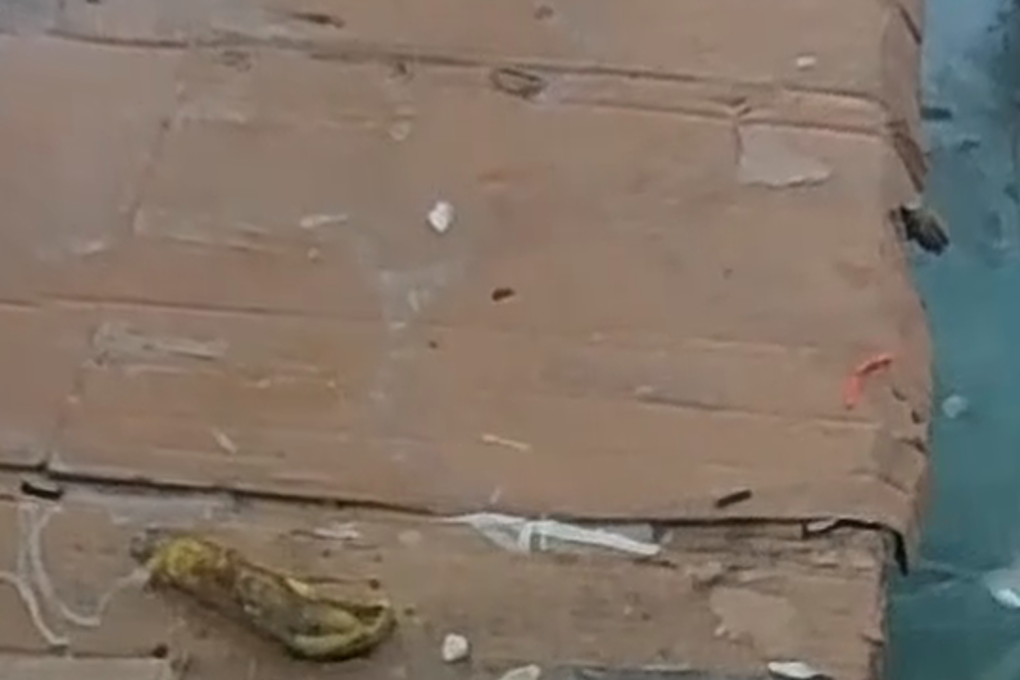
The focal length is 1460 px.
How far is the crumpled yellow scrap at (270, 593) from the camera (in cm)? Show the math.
Opposite edges: (144, 560), (386, 642)
Actual size ≈ 13.6 cm
Size in the image = √((386 − 144)² + (642 − 560)²) = 256 px
Depth = focal length × actual size / size in the image = 1460 × 13.6 / 256 = 77.6 cm
